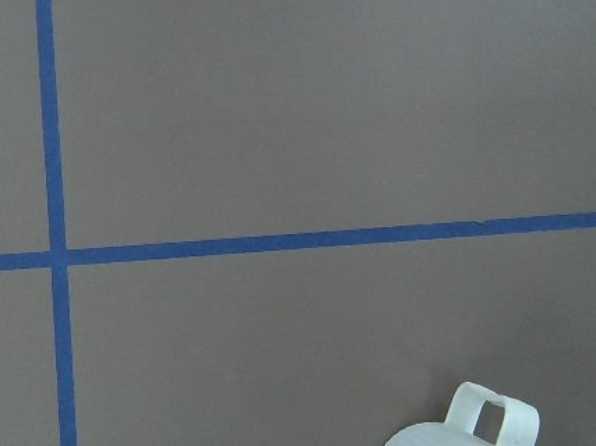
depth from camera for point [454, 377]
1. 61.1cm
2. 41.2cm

2

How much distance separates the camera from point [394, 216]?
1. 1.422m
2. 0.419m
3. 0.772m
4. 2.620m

2

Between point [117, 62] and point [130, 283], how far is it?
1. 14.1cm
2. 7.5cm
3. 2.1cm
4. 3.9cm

1

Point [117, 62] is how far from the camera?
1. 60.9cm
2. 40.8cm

2

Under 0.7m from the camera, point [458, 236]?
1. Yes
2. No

1

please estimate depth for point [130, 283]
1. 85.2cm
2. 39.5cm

2

